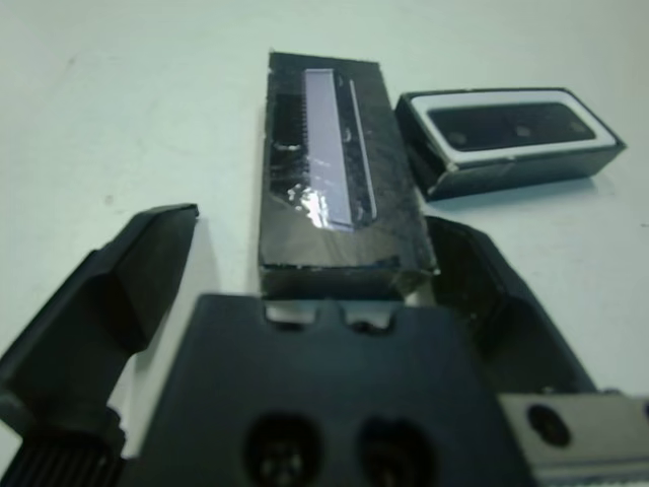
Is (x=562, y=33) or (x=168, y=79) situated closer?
(x=168, y=79)

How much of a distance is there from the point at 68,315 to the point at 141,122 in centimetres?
11.3

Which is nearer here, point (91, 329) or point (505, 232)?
point (91, 329)

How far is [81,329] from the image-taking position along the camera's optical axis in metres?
0.064

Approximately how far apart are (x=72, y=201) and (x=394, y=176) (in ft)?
0.407

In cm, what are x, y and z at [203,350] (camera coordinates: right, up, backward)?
(-1.7, -1.7, -4.8)

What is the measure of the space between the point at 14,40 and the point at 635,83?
44.5 centimetres

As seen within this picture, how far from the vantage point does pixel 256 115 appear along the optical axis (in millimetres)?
154

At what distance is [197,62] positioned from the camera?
0.559ft

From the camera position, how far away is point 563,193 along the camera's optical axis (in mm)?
152

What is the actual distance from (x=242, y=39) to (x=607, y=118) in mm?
249

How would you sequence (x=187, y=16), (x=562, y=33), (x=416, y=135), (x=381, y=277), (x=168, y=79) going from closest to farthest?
1. (x=381, y=277)
2. (x=416, y=135)
3. (x=168, y=79)
4. (x=187, y=16)
5. (x=562, y=33)

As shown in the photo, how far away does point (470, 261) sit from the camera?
0.280 ft

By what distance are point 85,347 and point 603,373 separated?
0.167 meters

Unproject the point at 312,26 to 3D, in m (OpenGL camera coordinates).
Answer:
(0.004, 0.150, -0.205)

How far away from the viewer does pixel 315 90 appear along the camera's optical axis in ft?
0.415

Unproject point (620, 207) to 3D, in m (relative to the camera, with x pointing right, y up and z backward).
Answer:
(0.165, 0.020, -0.153)

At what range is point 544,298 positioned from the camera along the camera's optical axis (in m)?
0.120

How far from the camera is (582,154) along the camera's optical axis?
14.1 centimetres

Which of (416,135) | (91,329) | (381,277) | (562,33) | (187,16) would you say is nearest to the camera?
(91,329)

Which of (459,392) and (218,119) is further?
(218,119)

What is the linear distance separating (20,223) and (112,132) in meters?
0.054

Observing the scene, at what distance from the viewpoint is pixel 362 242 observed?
0.092m
